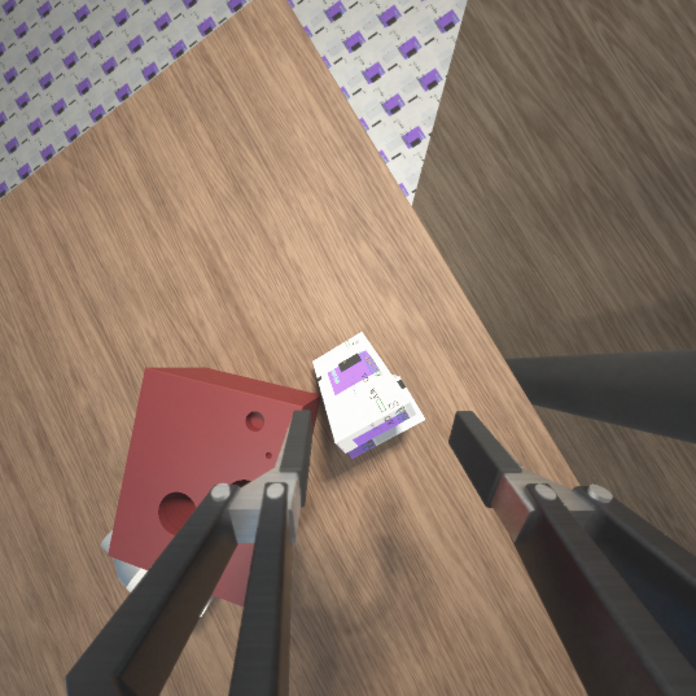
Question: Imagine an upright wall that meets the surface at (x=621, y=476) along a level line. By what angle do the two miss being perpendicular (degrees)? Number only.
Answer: 90

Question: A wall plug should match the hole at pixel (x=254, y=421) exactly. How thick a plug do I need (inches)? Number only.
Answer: 0.5

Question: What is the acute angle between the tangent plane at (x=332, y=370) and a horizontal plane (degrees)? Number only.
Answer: 50

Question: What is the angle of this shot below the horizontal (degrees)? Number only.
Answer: 84

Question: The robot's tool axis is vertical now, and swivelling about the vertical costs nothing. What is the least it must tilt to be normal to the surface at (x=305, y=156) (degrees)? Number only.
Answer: 0

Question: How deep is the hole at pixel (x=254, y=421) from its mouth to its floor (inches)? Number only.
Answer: 0.3

